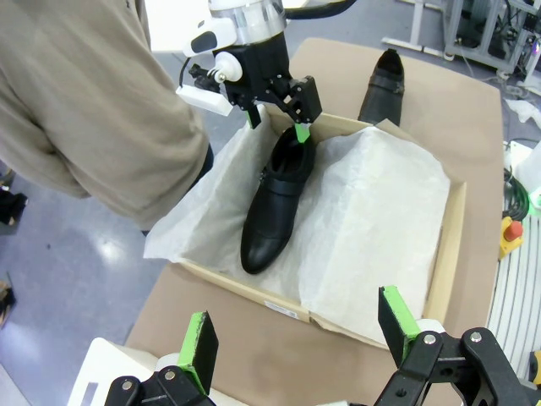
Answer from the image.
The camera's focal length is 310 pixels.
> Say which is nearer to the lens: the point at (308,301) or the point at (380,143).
point at (308,301)
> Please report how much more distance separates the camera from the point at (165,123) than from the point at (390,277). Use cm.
18.1
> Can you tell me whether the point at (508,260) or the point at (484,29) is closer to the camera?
point at (508,260)
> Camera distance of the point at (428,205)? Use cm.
48.1
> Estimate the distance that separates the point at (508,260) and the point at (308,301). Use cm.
54.6
